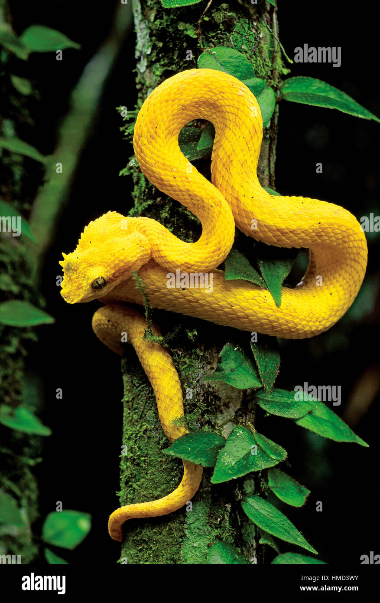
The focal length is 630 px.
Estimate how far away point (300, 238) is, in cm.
22.7
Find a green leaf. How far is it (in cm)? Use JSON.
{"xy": [273, 522], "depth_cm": 22.2}
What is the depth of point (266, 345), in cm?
23.4
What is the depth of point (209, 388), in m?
0.231
